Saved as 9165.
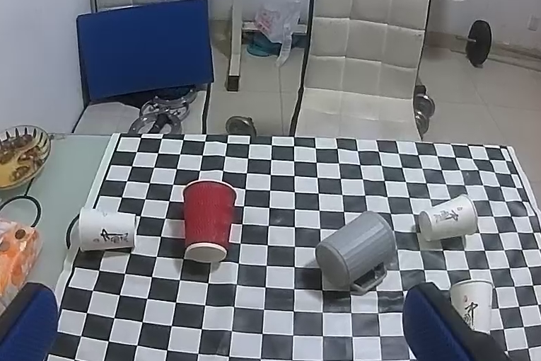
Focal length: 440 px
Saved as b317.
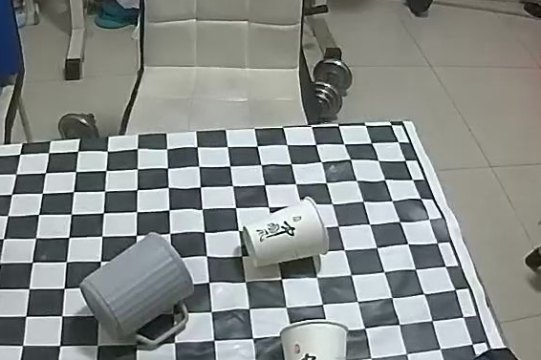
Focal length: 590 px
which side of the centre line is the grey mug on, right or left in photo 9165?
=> right
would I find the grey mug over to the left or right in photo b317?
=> left
